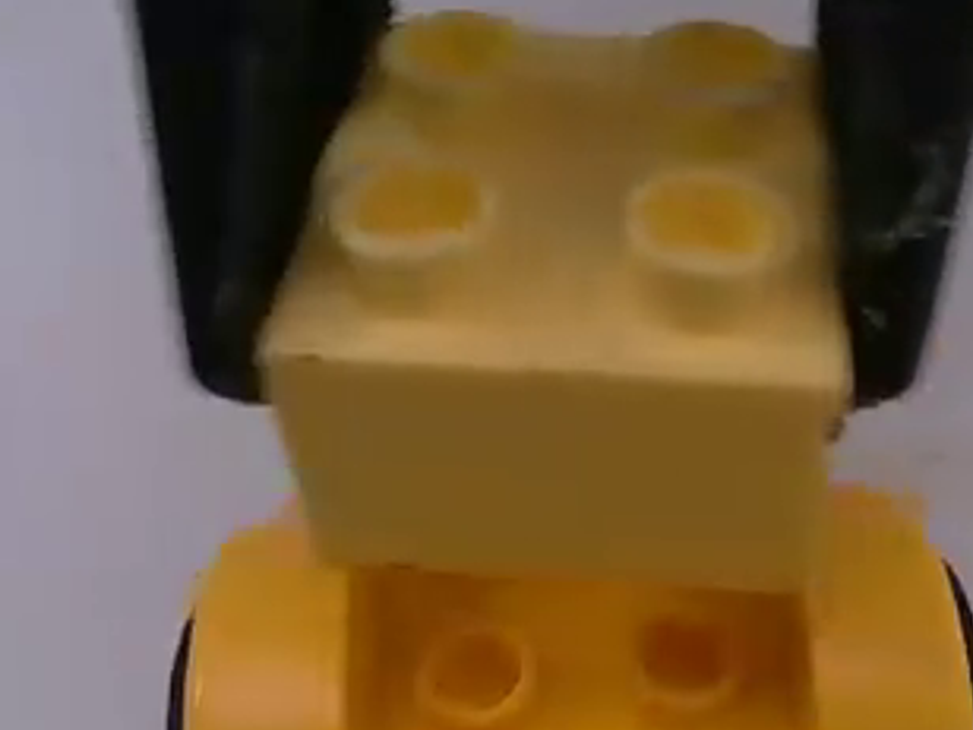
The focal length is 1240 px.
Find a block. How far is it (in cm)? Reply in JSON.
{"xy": [560, 444], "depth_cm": 7.2}
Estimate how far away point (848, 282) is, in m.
0.070
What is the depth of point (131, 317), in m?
0.155
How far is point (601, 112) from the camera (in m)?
0.080
